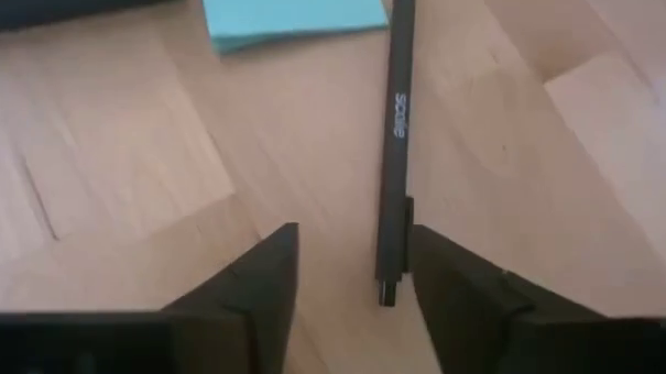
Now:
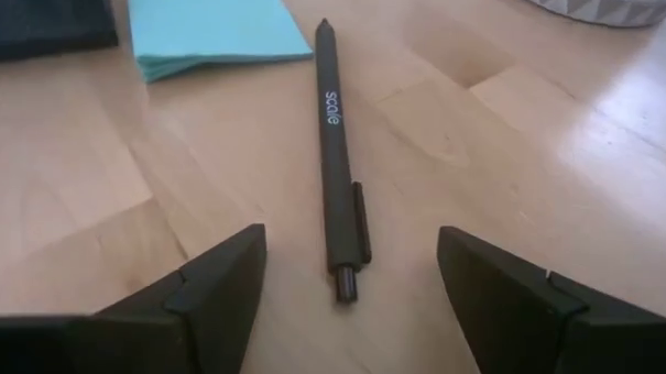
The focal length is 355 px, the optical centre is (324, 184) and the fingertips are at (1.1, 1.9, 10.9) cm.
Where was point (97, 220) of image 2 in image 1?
[195, 209]
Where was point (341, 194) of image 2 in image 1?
[395, 207]
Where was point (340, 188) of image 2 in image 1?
[394, 202]
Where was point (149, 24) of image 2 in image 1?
out of view
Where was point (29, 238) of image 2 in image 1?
[144, 219]
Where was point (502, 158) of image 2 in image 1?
[550, 176]
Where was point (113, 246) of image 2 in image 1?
[209, 236]
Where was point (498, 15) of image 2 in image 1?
out of view
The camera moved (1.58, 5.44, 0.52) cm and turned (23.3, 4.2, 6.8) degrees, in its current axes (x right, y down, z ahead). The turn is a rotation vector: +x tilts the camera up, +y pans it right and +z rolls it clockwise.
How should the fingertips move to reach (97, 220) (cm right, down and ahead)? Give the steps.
Same point in image 1: (195, 209)
Lens distortion: small
With the camera's turn undone = (195, 209) rotated by (-23.3, -4.2, -6.8) degrees = (159, 392)
Disparity in y = 392 − 220 = 172 px
Pixels from centre = 392 − 184 = 208 px
Depth = (focal length × move down − pixels from centre × move ahead) / disparity = (355 × 5.44 − 208 × 0.52) / 172 = (1931.2 − 108.16) / 172 = 1823.04 / 172 = 10.6 cm
Right of the camera = (x − centre x) × depth / focal length = (97 − 324) × 10.6 / 355 = -6.8 cm
Down from the camera = (y − centre y) × depth / focal length = (220 − 184) × 10.6 / 355 = 1.1 cm
From the fingertips = (right, down, depth) − fingertips = (-6.8, 1.1, 10.6) − (1.1, 1.9, 10.9) = (-7.9, -0.8, -0.3) cm
Would the fingertips close on that exact spot? no
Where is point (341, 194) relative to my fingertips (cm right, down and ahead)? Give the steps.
Same point in image 1: (395, 207)
Lens distortion: small
With the camera's turn undone = (395, 207) rotated by (-23.3, -4.2, -6.8) degrees = (386, 355)
Disparity in y = 355 − 194 = 161 px
Pixels from centre = 355 − 184 = 171 px
Depth = (focal length × move down − pixels from centre × move ahead) / disparity = (355 × 5.44 − 171 × 0.52) / 161 = (1931.2 − 88.92) / 161 = 1842.28 / 161 = 11.4 cm
Right of the camera = (x − centre x) × depth / focal length = (341 − 324) × 11.4 / 355 = 0.5 cm
Down from the camera = (y − centre y) × depth / focal length = (194 − 184) × 11.4 / 355 = 0.3 cm
From the fingertips = (right, down, depth) − fingertips = (0.5, 0.3, 11.4) − (1.1, 1.9, 10.9) = (-0.6, -1.6, 0.5) cm
Would the fingertips close on that exact spot? maybe
